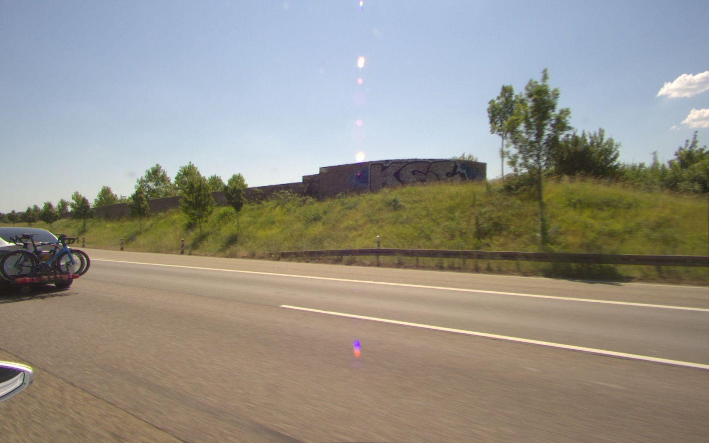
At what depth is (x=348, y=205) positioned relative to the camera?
2625cm

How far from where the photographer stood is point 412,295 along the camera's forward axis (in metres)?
8.66

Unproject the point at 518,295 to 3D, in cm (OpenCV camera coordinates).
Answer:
(396, 156, 876)

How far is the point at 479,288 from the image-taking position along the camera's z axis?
976 cm

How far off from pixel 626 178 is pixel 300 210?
22085 mm

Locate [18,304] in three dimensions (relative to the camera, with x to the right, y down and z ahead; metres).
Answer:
(-7.10, 1.54, 7.64)

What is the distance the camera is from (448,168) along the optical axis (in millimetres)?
27029

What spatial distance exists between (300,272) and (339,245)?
24.5 ft

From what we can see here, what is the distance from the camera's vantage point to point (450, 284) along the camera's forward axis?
10586 mm

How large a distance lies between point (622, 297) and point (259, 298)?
8.47 meters

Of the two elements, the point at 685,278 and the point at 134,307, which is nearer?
the point at 134,307

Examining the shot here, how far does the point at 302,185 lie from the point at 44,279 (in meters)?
24.6

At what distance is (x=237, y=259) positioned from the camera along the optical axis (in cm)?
2019

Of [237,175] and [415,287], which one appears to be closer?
[415,287]

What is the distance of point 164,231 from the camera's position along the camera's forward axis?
38312mm

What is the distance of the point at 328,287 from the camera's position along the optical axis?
388 inches

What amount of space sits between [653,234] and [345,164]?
793 inches

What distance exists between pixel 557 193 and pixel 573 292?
1121cm

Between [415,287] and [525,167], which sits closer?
[415,287]

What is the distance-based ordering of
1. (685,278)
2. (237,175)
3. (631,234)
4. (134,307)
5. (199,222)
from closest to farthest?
(134,307), (685,278), (631,234), (199,222), (237,175)

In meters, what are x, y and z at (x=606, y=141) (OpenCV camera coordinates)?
(16.16, -5.35, 23.34)

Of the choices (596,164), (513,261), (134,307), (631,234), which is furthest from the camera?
(596,164)

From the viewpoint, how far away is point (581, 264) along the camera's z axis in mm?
11964
